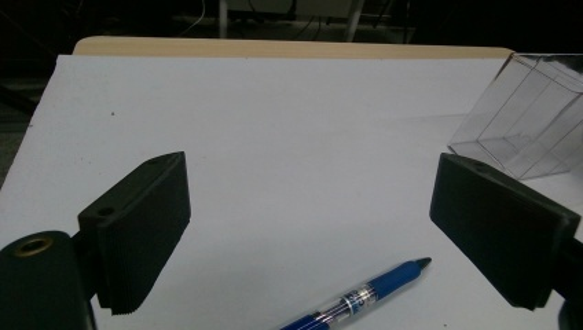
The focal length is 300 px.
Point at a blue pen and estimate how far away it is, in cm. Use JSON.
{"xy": [365, 296], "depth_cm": 17.6}
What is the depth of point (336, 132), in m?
0.30
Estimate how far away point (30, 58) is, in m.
1.17
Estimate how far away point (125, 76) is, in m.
0.31
